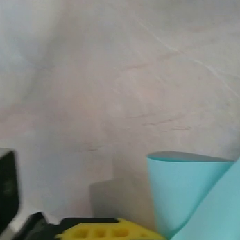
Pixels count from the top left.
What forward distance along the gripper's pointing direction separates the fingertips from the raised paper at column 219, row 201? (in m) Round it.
Approximately 0.03 m.
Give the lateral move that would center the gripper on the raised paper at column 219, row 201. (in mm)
Right 50 mm.
